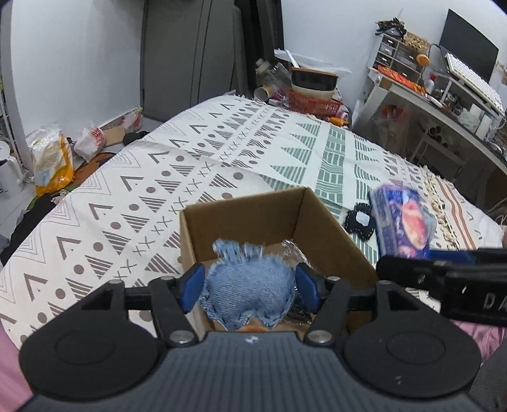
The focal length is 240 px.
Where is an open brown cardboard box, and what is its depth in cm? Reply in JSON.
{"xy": [329, 234], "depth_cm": 25.2}
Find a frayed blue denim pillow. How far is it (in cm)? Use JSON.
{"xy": [247, 285], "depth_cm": 13.1}
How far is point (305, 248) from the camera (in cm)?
30.3
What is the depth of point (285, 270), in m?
0.138
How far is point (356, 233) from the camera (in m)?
0.365
